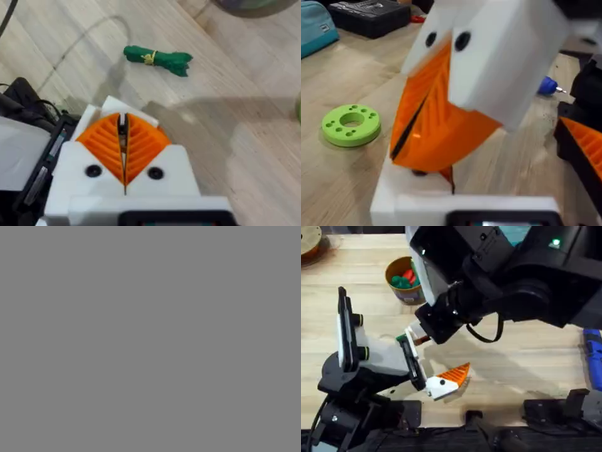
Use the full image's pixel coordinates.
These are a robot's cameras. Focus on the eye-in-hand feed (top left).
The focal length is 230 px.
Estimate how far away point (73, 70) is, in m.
0.415
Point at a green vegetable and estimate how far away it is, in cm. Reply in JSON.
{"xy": [157, 58], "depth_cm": 34.4}
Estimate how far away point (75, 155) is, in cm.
12.9
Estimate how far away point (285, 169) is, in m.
0.314
